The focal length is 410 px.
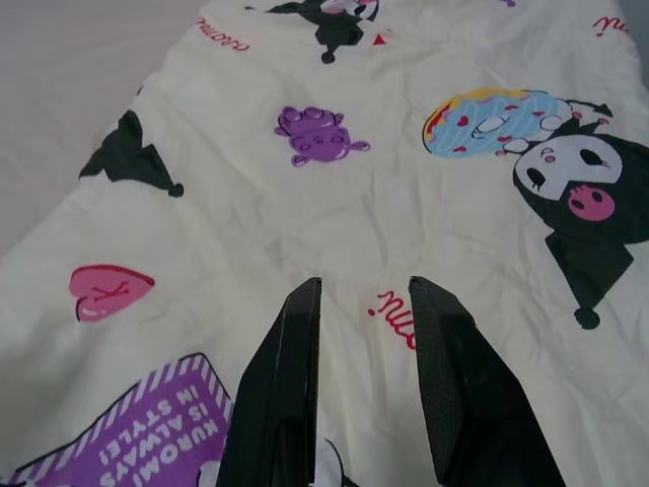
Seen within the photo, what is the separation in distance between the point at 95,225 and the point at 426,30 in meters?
0.43

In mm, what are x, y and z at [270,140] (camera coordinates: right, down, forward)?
(-54, -98, 413)

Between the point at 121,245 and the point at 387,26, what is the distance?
15.74 inches

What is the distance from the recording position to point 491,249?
315 millimetres

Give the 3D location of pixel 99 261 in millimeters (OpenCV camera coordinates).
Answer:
(-183, 20, 330)

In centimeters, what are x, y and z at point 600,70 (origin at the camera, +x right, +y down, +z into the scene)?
(28.2, -16.9, 40.9)

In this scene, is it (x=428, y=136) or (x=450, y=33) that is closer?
(x=428, y=136)

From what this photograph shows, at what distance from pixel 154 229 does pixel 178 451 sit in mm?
195

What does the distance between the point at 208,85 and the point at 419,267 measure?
33.2 cm

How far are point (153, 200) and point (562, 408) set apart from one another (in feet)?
1.20

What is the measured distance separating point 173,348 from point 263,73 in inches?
13.28

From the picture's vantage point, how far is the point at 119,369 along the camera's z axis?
0.26 metres

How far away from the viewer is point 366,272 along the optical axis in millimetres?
324

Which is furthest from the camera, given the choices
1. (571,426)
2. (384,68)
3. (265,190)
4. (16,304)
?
(384,68)

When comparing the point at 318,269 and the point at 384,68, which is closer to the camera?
the point at 318,269

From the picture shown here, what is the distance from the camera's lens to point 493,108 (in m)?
0.40

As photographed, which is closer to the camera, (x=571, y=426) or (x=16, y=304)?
(x=571, y=426)

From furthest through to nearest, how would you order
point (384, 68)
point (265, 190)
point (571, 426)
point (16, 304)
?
point (384, 68) > point (265, 190) > point (16, 304) > point (571, 426)

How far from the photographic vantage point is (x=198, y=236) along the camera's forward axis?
354 mm

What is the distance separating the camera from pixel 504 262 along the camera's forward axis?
0.31 meters

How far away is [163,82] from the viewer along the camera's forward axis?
1.613 ft

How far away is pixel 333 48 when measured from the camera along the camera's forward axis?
19.42 inches

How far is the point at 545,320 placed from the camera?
0.925 ft
